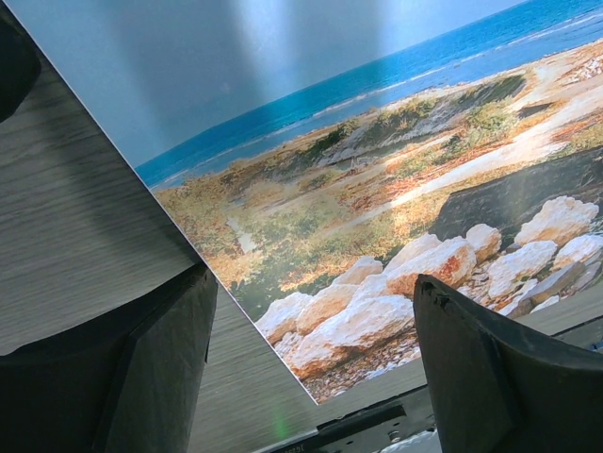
**Pick the farther one: the spot at (128, 58) or the spot at (522, 388).**
spot at (128, 58)

**Give the depth of the spot at (268, 338) relative to the camera. Measure in centimeters. Just the number.**
19.2

**I wonder if the spot at (558, 97) is further away from the camera than the spot at (377, 334). (Y/N)**
N

**Estimate depth: the spot at (43, 58). Measure in centimeters. Just the number.**
9.2

